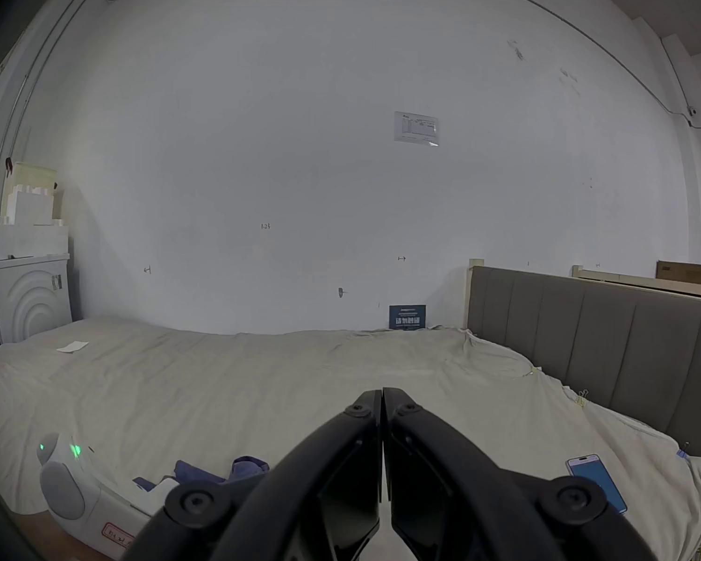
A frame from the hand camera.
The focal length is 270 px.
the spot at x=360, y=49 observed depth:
40.5 in
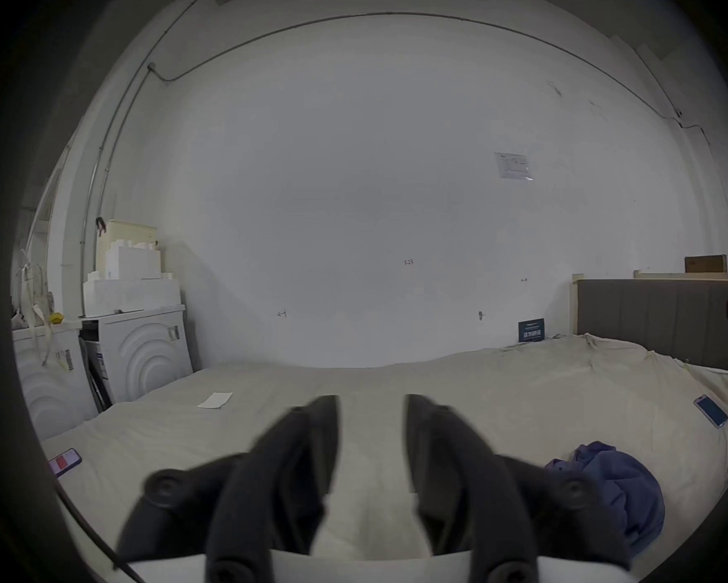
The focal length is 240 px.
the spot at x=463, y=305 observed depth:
41.6 in
